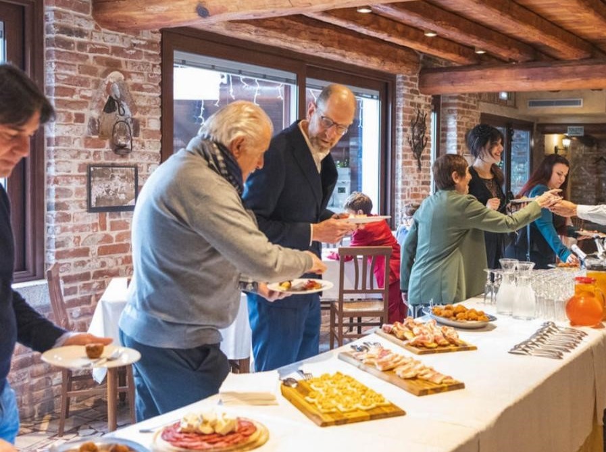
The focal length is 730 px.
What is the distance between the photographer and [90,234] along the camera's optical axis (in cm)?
464

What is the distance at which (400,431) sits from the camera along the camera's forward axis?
5.95 ft

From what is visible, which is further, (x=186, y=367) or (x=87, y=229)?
(x=87, y=229)

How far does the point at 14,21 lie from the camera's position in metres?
4.34

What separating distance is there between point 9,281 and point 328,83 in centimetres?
574

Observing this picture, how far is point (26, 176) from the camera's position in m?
4.42

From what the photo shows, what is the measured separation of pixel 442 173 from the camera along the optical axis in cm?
373

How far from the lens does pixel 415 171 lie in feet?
27.4

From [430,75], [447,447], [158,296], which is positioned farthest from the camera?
[430,75]

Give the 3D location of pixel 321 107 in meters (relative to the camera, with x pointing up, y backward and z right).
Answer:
(0.47, -2.93, 0.08)

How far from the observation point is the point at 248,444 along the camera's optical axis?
63.7 inches

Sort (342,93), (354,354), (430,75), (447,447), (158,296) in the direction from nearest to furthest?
(447,447), (158,296), (354,354), (342,93), (430,75)

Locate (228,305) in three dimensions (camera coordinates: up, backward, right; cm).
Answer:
(-23, -215, -22)

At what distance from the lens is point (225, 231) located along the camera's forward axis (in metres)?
1.93

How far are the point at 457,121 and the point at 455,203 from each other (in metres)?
5.72

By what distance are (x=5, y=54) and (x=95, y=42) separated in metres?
0.56

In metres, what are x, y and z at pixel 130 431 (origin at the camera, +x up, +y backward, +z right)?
(-0.49, -1.74, -0.41)

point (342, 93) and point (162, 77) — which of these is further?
point (162, 77)

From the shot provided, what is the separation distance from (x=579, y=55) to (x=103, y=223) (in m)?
5.15

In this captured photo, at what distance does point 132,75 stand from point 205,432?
3.69m

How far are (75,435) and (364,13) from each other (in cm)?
391

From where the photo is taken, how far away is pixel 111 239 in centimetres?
478

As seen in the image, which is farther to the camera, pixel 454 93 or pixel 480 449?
pixel 454 93
